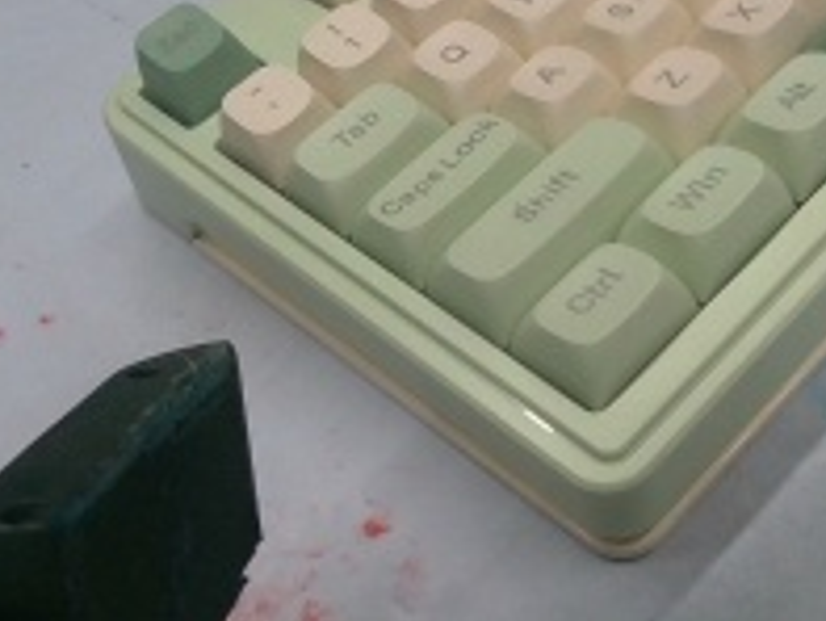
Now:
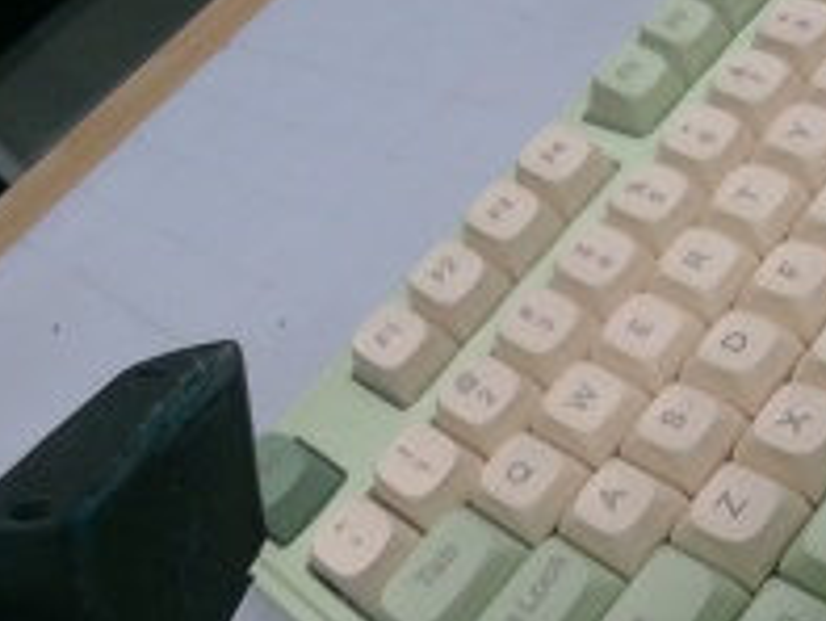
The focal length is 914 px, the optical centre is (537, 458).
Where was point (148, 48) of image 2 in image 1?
out of view
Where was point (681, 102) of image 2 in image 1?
out of view
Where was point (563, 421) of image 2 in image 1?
[507, 10]
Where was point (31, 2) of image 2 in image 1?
out of view
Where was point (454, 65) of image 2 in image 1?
out of view
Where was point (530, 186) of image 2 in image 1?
out of view
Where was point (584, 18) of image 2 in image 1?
out of view
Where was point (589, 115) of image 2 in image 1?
out of view
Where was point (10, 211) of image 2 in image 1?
out of view
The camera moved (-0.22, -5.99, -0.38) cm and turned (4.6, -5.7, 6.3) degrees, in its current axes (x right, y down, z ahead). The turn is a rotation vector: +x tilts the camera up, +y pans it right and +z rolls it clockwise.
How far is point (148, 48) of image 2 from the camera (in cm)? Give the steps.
Match in image 1: out of view, so can't triangulate
Depth by eye: about 153.8 cm
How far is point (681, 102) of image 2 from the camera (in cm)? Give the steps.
Match in image 1: out of view, so can't triangulate
Depth by eye: about 21.3 cm
